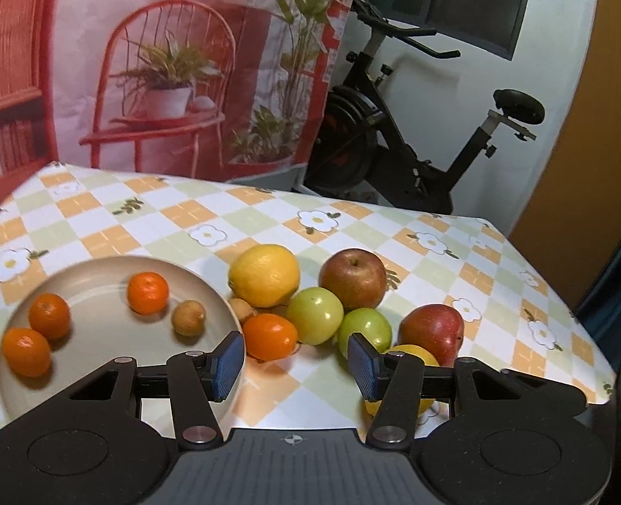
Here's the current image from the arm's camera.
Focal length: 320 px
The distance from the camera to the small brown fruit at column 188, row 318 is 0.225m.
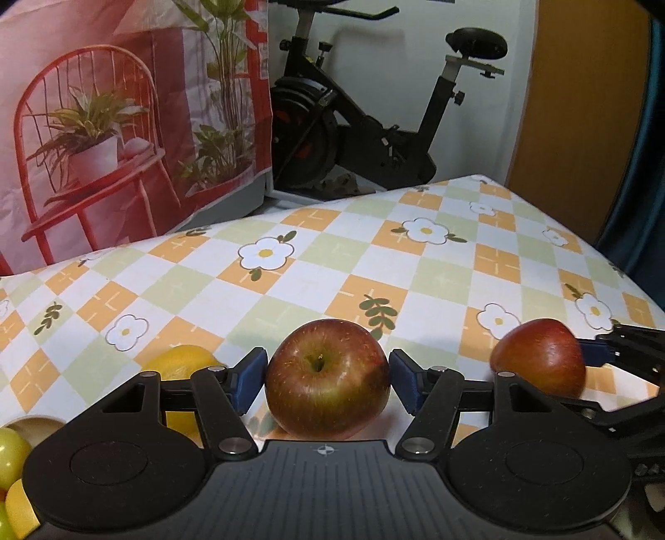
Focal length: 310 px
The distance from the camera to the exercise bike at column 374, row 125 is 0.868m.
